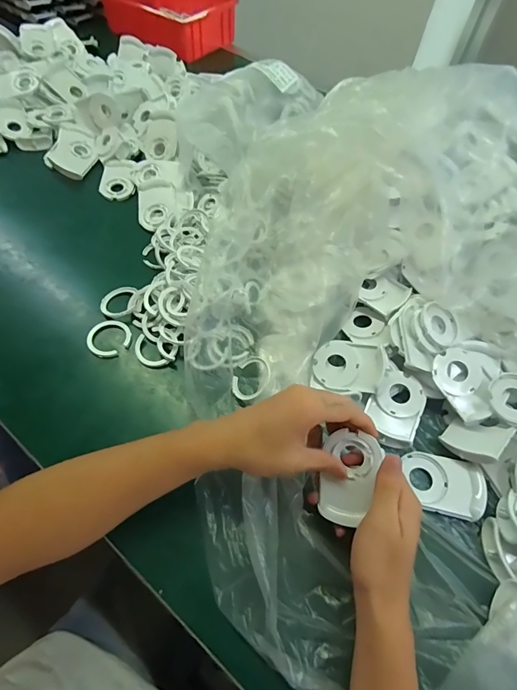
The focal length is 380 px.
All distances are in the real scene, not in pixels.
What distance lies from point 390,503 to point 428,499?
10.8 cm

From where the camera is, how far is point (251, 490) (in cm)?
34.4

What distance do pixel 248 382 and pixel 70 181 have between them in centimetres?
49.4

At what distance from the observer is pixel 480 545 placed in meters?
0.367

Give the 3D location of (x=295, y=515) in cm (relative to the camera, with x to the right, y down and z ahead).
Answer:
(3.4, 15.6, 34.5)

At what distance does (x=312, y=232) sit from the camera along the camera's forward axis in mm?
473

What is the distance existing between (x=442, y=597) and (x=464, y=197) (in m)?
0.455

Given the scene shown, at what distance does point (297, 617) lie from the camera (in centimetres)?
32.2

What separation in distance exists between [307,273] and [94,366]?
285 mm

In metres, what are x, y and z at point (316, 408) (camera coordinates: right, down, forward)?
(0.048, 0.052, 0.311)

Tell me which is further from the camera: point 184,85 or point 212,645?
point 184,85

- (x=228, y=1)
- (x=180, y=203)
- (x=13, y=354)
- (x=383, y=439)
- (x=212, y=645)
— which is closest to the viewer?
(x=212, y=645)

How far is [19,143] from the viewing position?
0.681m

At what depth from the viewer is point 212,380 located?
422 mm

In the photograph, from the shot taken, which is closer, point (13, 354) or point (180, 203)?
point (13, 354)

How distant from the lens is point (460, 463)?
399mm

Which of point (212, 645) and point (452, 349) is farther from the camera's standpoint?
point (452, 349)

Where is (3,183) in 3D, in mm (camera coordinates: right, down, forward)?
(-435, -275, 644)

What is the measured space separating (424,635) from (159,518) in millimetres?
246

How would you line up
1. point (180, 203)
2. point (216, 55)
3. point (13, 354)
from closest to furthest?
1. point (13, 354)
2. point (180, 203)
3. point (216, 55)

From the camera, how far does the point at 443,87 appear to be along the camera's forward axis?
499mm

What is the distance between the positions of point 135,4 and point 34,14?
26.3cm

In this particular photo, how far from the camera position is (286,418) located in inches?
11.96
